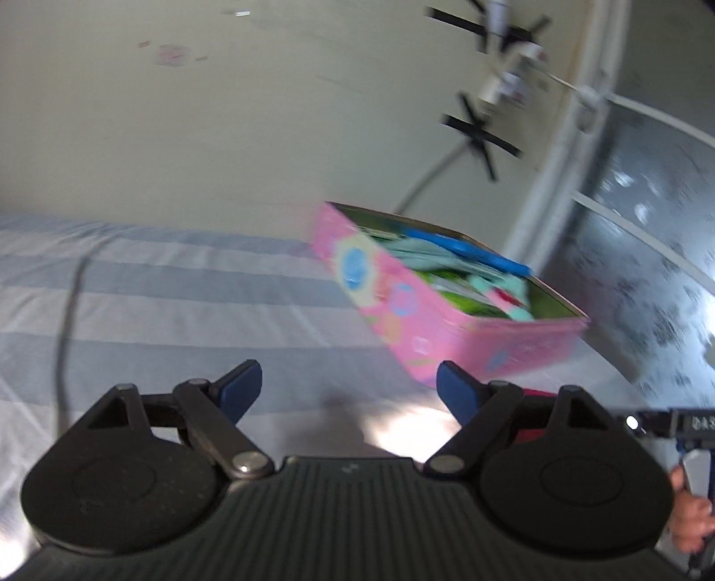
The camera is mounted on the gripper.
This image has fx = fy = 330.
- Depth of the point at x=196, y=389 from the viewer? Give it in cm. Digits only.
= 9.1
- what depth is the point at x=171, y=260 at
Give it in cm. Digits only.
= 29.8
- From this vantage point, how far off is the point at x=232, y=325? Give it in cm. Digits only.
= 24.6
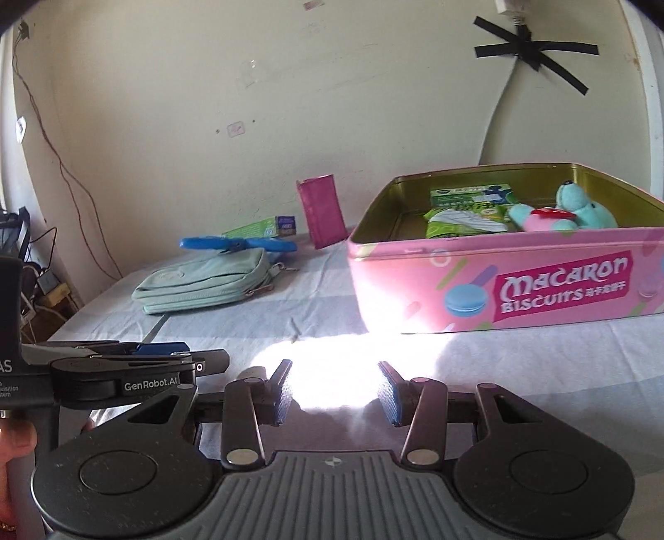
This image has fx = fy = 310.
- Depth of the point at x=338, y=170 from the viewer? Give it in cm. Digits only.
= 46.5
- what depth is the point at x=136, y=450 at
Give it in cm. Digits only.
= 5.0
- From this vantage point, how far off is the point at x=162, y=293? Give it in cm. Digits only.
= 35.1
